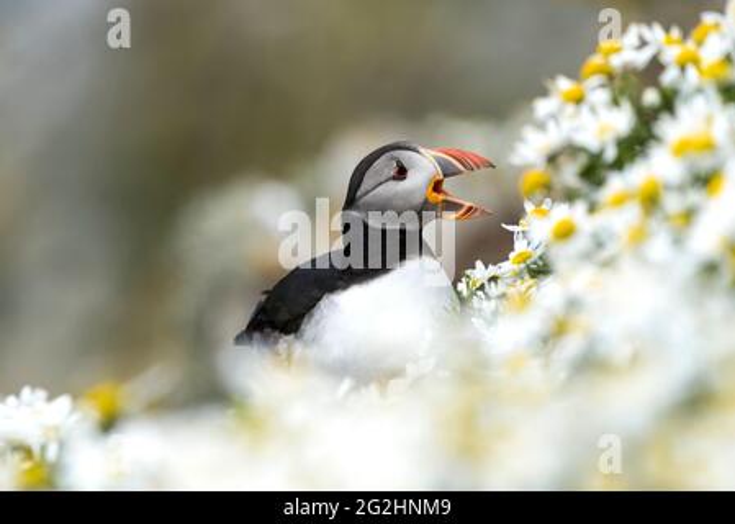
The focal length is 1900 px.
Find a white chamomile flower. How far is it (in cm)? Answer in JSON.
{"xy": [698, 131], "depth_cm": 100.7}
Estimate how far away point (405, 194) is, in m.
1.502
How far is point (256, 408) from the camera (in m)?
0.988
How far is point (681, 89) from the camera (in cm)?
108.8
